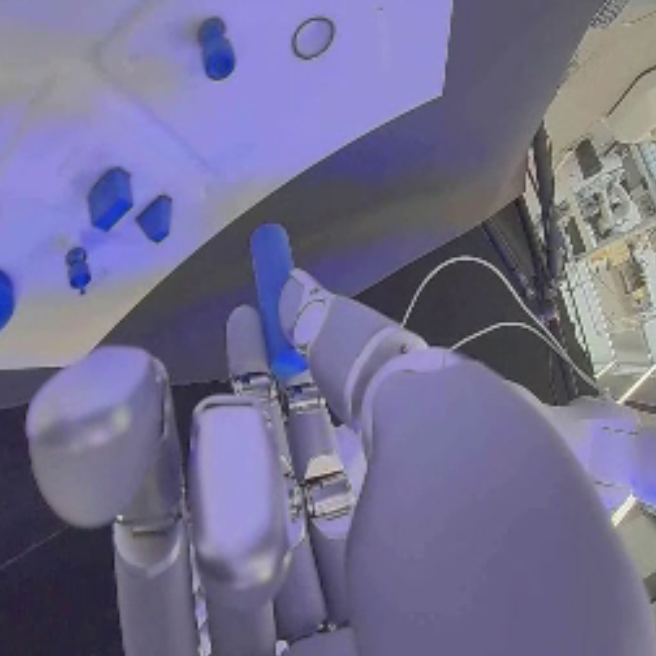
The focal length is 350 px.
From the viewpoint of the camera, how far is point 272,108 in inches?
7.72

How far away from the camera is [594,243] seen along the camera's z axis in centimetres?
247.7

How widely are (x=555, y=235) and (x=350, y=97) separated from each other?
54.9cm

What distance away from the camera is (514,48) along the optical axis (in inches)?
8.73

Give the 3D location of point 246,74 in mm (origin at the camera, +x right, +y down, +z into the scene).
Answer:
(-44, -103, 165)

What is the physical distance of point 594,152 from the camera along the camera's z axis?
2.218m

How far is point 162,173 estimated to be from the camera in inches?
7.66

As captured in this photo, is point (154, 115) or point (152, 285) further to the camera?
point (152, 285)

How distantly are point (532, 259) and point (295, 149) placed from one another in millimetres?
609

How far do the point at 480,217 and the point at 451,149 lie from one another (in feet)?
0.957

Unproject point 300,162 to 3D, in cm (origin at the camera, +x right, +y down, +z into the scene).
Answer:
(-2.2, -10.0, 26.0)

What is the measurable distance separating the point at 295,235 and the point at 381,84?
0.169m

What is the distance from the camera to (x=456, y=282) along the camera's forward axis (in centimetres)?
66.8

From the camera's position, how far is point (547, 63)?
0.811ft

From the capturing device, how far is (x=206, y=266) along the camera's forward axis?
32.8 cm

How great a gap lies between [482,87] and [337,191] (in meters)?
0.148

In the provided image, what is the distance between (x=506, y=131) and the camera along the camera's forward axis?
1.122ft

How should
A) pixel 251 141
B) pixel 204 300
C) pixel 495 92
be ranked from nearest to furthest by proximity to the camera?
pixel 251 141, pixel 495 92, pixel 204 300

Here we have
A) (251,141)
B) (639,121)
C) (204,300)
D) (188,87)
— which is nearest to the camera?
(188,87)

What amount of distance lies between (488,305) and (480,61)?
1.655 ft

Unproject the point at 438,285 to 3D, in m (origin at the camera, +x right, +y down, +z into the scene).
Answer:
(0.215, -0.072, 0.674)

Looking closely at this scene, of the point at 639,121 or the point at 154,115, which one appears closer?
the point at 154,115

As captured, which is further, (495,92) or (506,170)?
(506,170)
